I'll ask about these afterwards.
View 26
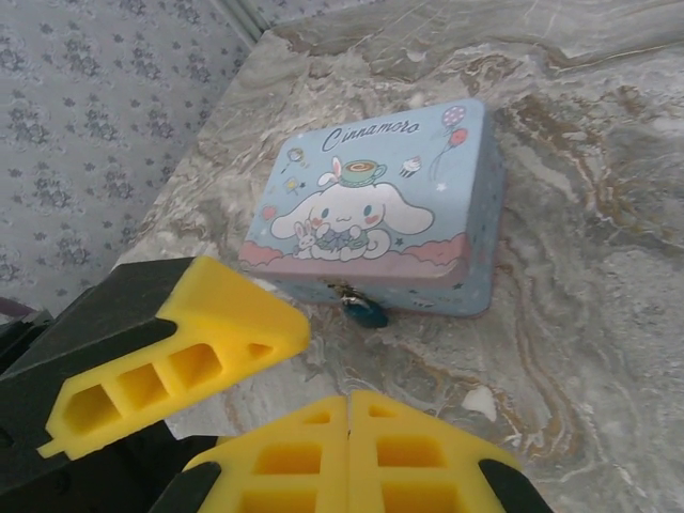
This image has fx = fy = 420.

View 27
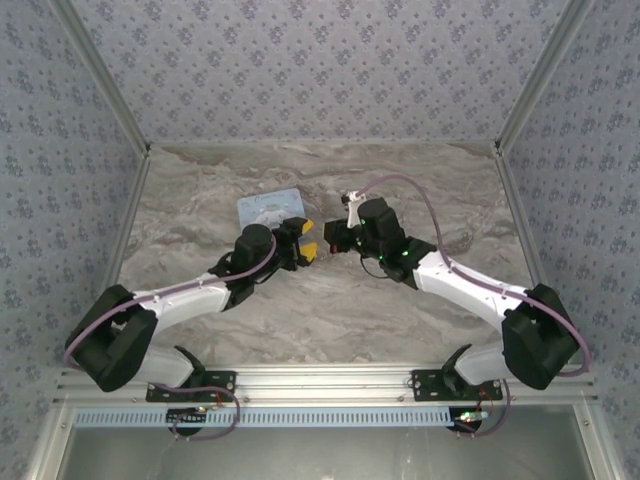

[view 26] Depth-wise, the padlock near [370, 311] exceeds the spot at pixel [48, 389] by 20.9 cm.
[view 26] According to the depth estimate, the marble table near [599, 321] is 24.2 cm from the camera.
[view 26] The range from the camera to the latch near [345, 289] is 28.2 cm.
